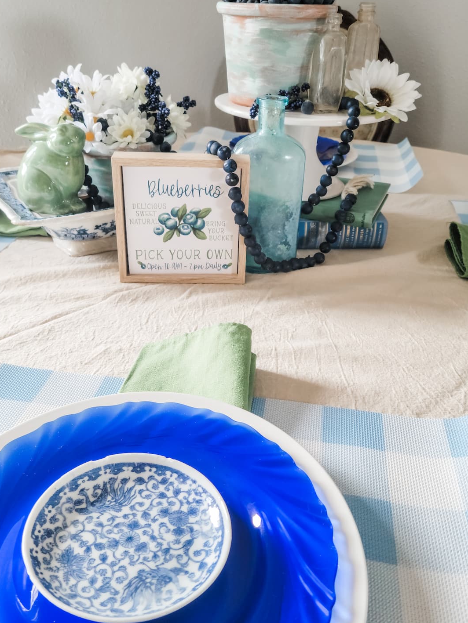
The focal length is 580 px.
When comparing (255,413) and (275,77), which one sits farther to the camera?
(275,77)

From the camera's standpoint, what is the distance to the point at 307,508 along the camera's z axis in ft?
1.40

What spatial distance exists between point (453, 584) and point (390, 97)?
2.55 ft

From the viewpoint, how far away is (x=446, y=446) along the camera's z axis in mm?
584

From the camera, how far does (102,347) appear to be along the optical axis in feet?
2.40

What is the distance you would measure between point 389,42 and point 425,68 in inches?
7.0

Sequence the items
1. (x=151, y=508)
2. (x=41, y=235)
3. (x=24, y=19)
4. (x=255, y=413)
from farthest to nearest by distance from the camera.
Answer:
(x=24, y=19) > (x=41, y=235) > (x=255, y=413) > (x=151, y=508)

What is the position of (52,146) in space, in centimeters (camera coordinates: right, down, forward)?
(-27, -25, 87)

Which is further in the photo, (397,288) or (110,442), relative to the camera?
(397,288)

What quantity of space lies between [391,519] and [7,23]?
190 cm

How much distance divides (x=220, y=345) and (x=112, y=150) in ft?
1.43

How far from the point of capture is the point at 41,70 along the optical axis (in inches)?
75.2

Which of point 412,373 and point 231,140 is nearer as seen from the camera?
point 412,373

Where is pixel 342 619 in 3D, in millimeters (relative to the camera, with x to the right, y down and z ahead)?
(69, 195, 366)

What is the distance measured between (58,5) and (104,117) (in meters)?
1.21

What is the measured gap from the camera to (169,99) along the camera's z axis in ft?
3.23

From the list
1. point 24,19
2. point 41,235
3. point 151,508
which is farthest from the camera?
point 24,19

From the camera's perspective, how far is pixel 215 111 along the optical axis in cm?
231

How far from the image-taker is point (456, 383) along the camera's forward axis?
0.69 meters

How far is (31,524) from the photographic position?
400mm

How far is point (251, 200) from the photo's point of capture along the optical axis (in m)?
0.89

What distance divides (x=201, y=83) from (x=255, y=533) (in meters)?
2.04

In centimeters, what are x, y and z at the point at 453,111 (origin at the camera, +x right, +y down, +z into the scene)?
(79, -72, 210)
